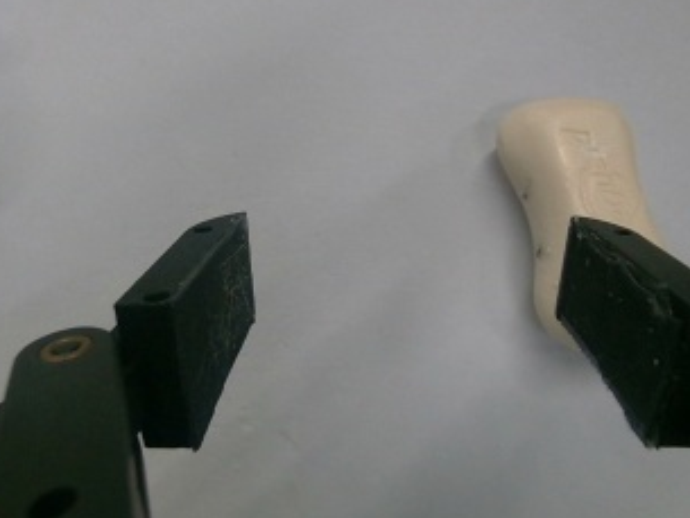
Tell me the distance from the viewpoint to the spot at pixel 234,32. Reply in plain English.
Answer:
The spot at pixel 234,32 sits 20.8 centimeters from the camera.
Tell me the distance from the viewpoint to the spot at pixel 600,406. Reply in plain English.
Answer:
The spot at pixel 600,406 sits 16.6 centimeters from the camera.
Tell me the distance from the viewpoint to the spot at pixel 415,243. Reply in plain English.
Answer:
The spot at pixel 415,243 sits 18.3 centimeters from the camera.
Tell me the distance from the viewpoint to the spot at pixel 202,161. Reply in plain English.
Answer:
The spot at pixel 202,161 sits 18.9 centimeters from the camera.
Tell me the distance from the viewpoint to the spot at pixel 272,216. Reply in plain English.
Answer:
The spot at pixel 272,216 sits 18.3 centimeters from the camera.
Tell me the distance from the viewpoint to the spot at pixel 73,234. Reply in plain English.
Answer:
The spot at pixel 73,234 sits 17.7 centimeters from the camera.
